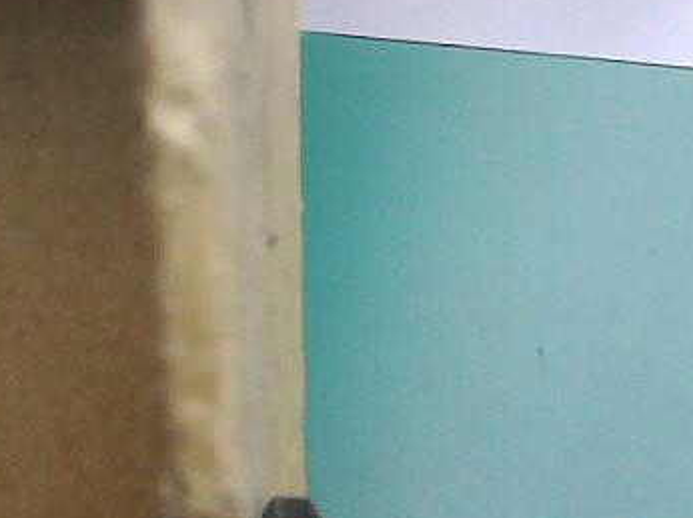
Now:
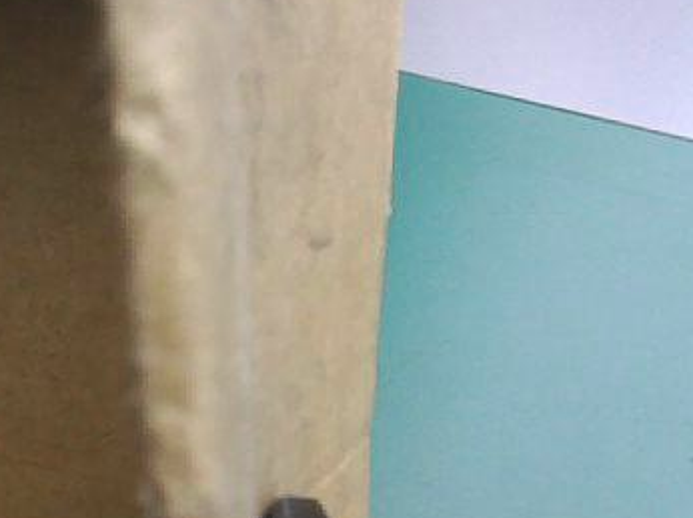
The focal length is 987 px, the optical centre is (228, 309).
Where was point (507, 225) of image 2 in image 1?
[367, 157]
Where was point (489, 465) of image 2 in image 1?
[357, 380]
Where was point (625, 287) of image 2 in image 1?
[476, 199]
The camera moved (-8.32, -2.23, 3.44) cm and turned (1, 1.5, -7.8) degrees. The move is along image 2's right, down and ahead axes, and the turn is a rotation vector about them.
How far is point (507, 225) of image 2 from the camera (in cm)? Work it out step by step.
Same point in image 1: (367, 157)
Lens distortion: small
With the camera's turn undone = (367, 157) rotated by (-1, -1.5, 7.8) degrees = (359, 193)
Parallax in x = 359 - 507 = -148 px
Pixels from centre = 359 - 228 = 131 px
Depth = (focal length * move right - pixels from centre * move ahead) / parallax = (987 * (-8.32) - 131 * 3.44) / (-148) = (-8211.84 - 450.64) / (-148) = -8662.48 / (-148) = 58.5 cm
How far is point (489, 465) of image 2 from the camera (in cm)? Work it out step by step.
Same point in image 1: (357, 380)
Lens distortion: small
With the camera's turn undone = (357, 380) rotated by (-1, -1.5, 7.8) degrees = (319, 412)
Parallax in x = 319 - 489 = -170 px
Pixels from centre = 319 - 228 = 91 px
Depth = (focal length * move right - pixels from centre * move ahead) / parallax = (987 * (-8.32) - 91 * 3.44) / (-170) = (-8211.84 - 313.04) / (-170) = -8524.88 / (-170) = 50.1 cm
